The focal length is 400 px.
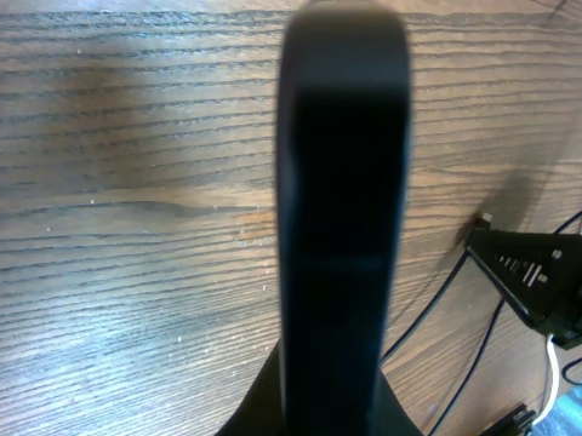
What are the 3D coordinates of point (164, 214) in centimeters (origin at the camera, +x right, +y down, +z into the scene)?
(-5.9, -0.1, 18.7)

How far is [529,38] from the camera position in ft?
0.947

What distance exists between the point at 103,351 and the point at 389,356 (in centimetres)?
22.3

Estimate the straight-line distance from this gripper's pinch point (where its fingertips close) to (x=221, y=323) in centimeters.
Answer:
13.9

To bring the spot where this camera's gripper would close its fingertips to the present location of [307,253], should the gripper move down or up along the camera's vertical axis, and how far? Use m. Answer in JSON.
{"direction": "up", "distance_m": 0.030}

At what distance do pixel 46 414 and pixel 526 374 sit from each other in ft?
1.860

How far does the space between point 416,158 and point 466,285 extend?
159 mm

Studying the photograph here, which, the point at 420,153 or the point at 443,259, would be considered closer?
the point at 420,153

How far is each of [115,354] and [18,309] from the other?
0.049m

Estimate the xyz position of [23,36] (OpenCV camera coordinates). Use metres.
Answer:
(-0.092, -0.063, 0.140)

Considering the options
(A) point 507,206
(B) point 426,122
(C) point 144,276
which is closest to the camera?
(C) point 144,276

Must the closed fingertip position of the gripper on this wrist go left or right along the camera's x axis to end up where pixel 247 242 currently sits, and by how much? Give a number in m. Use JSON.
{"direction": "left", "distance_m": 0.027}

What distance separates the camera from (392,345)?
0.323m

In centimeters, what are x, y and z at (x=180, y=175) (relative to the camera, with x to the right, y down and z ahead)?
(-5.1, -2.0, 18.5)

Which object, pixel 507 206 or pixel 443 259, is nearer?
pixel 443 259

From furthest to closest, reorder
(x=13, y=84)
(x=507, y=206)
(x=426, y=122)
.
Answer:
(x=507, y=206), (x=426, y=122), (x=13, y=84)

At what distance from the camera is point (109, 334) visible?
0.630ft

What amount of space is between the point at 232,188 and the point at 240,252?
37mm

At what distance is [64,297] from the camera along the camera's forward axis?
176 mm

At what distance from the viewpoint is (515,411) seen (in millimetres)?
539

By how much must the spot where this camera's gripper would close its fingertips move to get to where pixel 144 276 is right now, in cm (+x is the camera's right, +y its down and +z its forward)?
(-7.4, -0.6, 9.7)

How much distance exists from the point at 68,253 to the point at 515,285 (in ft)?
0.936

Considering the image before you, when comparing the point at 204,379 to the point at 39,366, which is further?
the point at 204,379

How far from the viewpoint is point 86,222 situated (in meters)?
0.171

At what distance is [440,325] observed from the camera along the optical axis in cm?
35.7

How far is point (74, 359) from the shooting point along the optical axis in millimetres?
187

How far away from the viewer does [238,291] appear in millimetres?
223
